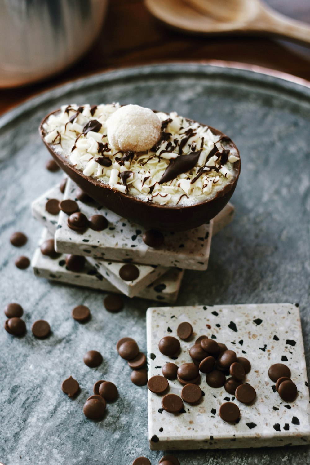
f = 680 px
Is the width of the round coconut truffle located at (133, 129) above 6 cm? no
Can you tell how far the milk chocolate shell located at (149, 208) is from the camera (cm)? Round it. approximately 37 cm
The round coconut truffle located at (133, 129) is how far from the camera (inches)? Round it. approximately 15 in
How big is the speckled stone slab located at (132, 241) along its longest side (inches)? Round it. approximately 4 in
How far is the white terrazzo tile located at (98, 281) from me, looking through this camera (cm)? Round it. approximately 42 cm
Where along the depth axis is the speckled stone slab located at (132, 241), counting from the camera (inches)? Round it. approximately 16 in
